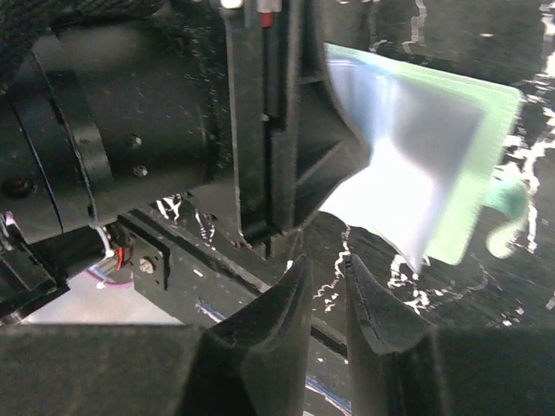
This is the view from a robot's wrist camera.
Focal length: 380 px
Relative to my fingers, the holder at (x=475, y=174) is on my right.
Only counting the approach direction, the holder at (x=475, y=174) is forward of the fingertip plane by two inches.
